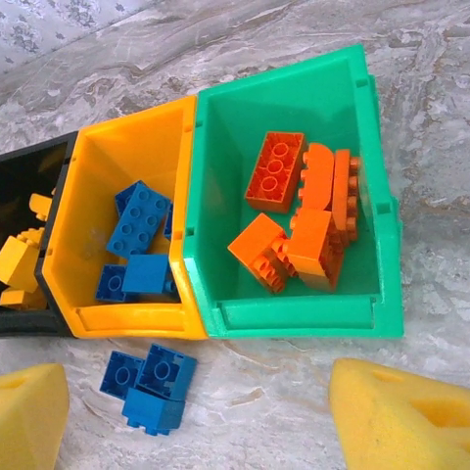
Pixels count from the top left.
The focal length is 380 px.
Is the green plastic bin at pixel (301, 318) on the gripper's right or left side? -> Right
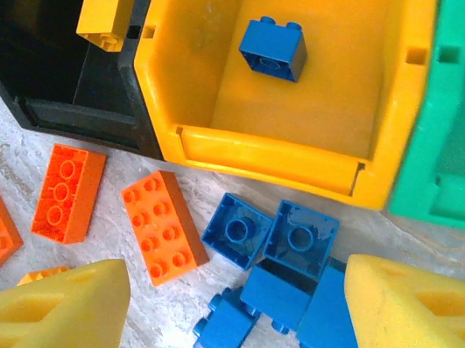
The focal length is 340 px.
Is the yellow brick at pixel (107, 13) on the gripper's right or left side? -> Left
